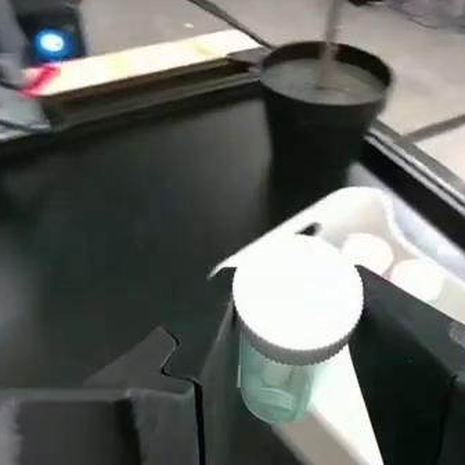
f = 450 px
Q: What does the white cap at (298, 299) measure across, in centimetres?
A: Approximately 2.6 centimetres.
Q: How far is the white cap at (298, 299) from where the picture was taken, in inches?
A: Approximately 3.3 inches.
